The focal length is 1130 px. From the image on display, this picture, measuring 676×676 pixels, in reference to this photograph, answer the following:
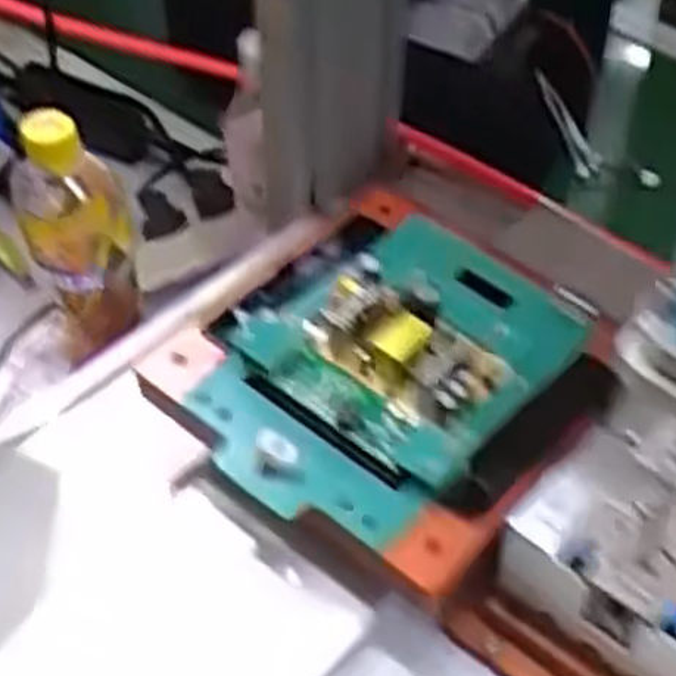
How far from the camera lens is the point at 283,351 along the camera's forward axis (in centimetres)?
58.1

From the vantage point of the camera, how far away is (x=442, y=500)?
1.728ft

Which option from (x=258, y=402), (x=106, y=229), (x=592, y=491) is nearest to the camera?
(x=592, y=491)

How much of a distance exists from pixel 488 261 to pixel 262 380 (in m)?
0.153

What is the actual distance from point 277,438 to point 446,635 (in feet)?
0.423

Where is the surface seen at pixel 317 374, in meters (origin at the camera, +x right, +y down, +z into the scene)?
(-0.010, 0.019, 0.569)

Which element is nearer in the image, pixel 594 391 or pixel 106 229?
pixel 594 391

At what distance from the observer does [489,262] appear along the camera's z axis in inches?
24.89

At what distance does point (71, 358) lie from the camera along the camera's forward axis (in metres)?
0.835

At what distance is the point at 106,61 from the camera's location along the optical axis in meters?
1.063

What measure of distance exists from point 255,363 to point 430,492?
0.366 ft

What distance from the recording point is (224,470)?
54.7cm

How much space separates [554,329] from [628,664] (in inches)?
7.70

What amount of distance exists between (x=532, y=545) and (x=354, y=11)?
35.9cm

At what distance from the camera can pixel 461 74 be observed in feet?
3.276

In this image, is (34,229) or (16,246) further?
(16,246)

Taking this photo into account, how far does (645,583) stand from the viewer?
48.1 cm

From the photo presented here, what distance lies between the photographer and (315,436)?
545mm

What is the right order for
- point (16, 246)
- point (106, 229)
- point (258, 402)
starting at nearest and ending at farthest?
point (258, 402) → point (106, 229) → point (16, 246)

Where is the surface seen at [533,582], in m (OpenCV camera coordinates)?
(0.091, 0.113, 0.509)

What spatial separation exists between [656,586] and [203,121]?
0.653 meters

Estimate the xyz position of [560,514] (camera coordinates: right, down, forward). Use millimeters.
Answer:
(102, 81, 506)

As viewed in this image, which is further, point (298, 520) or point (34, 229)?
point (34, 229)
